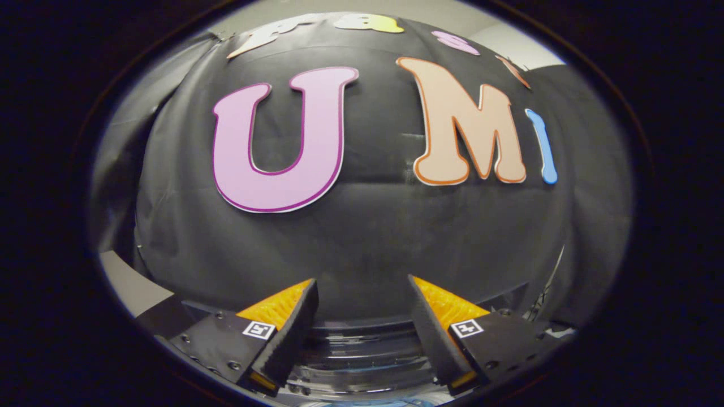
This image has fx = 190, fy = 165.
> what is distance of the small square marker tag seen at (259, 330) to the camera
2 inches
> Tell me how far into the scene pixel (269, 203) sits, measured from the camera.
11 inches
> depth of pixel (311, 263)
12 inches
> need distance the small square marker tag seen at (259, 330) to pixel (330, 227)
10 inches
